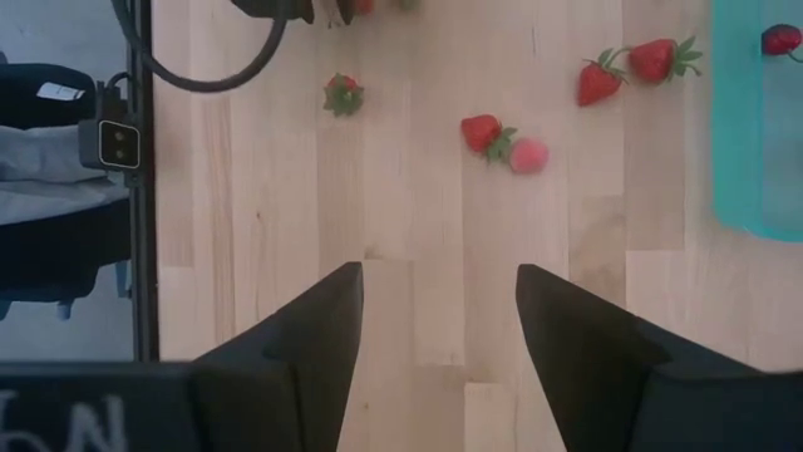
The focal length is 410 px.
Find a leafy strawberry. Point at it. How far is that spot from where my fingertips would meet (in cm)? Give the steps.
Where the fingertips would meet: pixel (439, 295), depth ≈ 10.9 cm
Leafy strawberry: pixel (661, 58), depth ≈ 32.6 cm
Forward = object depth − fingertip depth = 32.6 − 10.9 = 21.7 cm
Right of the fingertips ≈ 20.1 cm
Down from the fingertips ≈ -15.4 cm
Distance = √(forward² + right² + down²) = √(21.7² + 20.1² + (-15.4)²) = 33.3 cm
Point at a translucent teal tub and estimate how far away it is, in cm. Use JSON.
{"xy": [757, 124], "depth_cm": 33.5}
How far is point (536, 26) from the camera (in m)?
0.366
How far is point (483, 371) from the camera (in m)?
0.377
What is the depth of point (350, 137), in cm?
39.7
